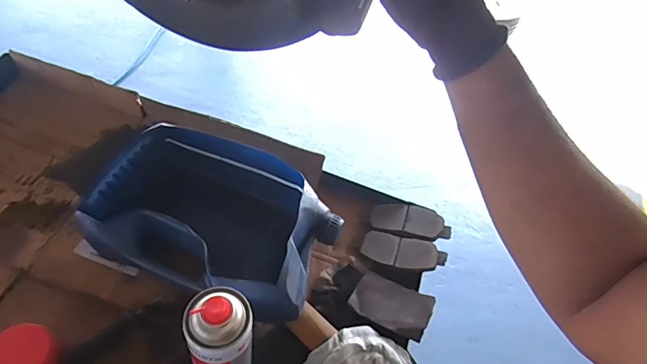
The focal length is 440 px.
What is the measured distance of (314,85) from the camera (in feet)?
6.68

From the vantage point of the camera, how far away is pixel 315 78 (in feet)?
6.65

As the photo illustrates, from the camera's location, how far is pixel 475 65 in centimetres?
31.3

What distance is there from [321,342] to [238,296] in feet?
0.65

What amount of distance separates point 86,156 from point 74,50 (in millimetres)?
1761

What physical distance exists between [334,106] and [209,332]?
1.68 meters

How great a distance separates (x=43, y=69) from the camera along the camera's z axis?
772mm

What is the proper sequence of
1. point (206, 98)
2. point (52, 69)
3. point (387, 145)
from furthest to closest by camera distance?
1. point (206, 98)
2. point (387, 145)
3. point (52, 69)

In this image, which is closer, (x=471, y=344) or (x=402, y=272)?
(x=402, y=272)

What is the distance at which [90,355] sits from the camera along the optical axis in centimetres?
53.9

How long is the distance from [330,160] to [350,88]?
1.178ft

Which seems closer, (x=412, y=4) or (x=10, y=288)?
(x=412, y=4)

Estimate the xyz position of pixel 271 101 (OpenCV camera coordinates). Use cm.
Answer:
(-25.1, -38.9, 210.8)

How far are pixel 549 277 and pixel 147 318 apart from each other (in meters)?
0.49

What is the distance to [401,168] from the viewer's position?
179.7 cm

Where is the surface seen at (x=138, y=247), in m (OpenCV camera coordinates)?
(-0.239, 0.084, 0.565)

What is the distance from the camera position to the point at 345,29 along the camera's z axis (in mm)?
339

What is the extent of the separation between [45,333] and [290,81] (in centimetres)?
168.3

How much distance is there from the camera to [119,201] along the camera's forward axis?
618 mm

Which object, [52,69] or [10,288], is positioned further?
[52,69]

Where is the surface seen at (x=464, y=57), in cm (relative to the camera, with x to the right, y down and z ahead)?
(10.1, -8.9, 31.3)

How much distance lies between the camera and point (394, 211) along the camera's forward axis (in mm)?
721

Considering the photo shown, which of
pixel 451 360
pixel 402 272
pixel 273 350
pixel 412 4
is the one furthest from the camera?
pixel 451 360
